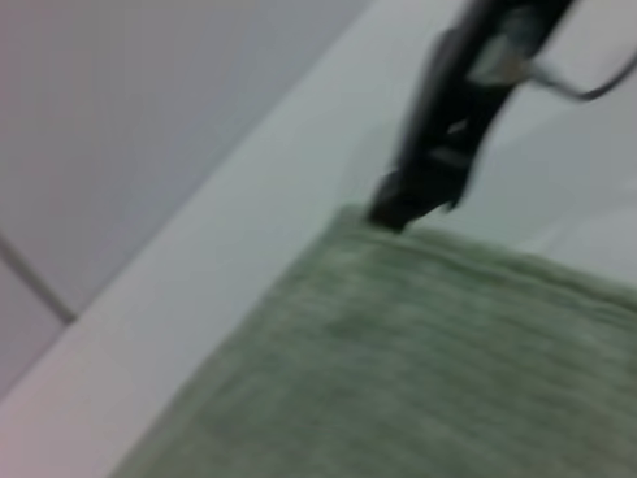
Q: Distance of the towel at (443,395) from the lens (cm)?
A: 33.8 cm
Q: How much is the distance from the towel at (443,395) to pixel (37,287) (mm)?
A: 234 mm
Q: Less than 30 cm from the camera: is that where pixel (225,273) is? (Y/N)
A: N
